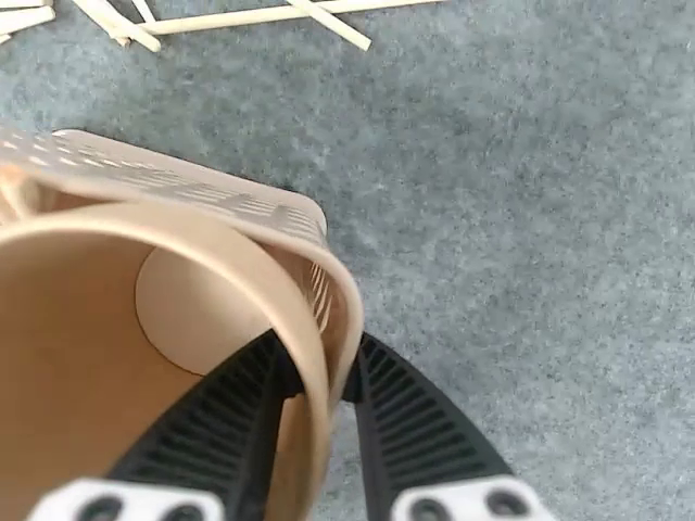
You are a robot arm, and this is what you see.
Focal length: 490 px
- Find the distance between point 604,46 and the camera.
A) 16 centimetres
B) 46 centimetres
C) 10 centimetres
D) 27 centimetres
- D
- Tell me how far it is between point 563,379 and point 437,347.
A) 5 centimetres
B) 3 centimetres
C) 9 centimetres
D) 2 centimetres
- C
- Is point 437,347 nearer to the camera than point 306,17, or the other way round?
A) point 437,347
B) point 306,17
- B
- Can you estimate how far point 362,66 is from point 306,17?
A) 4 centimetres
B) 5 centimetres
C) 8 centimetres
D) 12 centimetres
- A
